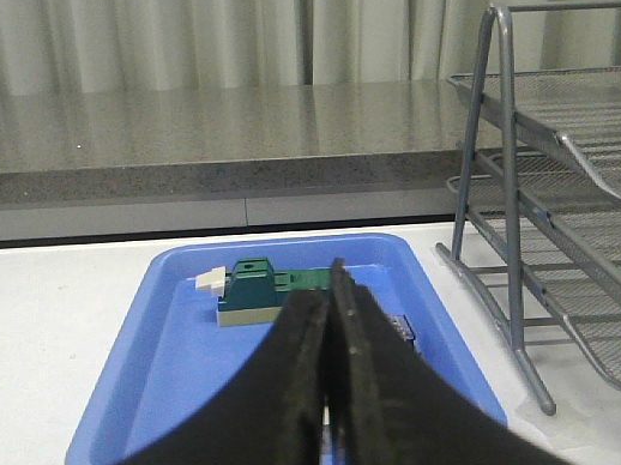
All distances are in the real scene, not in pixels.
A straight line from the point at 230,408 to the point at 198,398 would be 0.383 meters long.
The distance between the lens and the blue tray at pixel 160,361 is 0.487 meters.
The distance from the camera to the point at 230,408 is 0.078 meters.
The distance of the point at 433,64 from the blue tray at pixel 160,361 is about 0.912 meters.
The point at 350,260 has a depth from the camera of 0.632 meters.
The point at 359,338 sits 0.095 meters from the camera.
